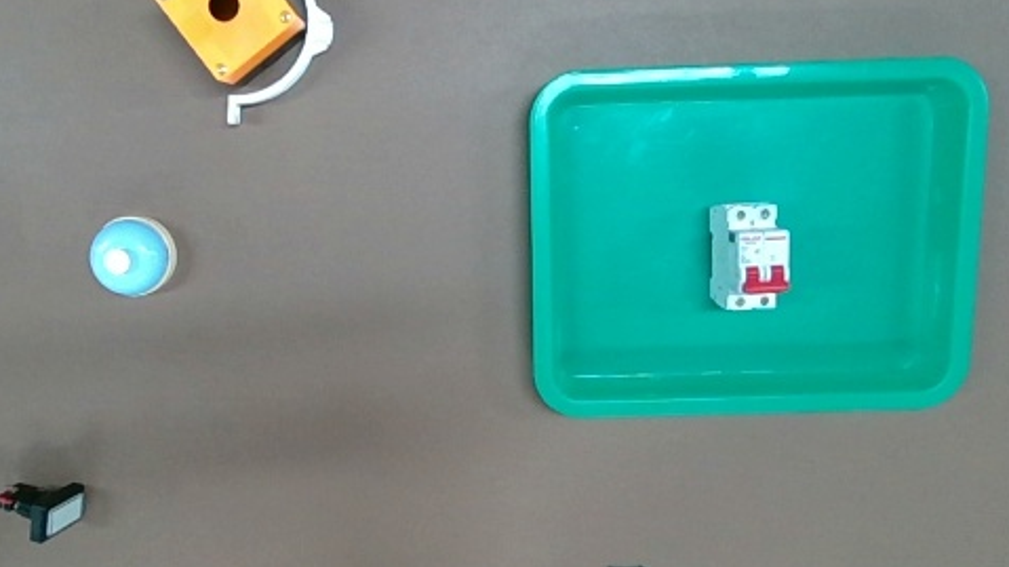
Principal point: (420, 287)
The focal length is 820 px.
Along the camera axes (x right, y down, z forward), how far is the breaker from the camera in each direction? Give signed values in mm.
(233, -21, 576)
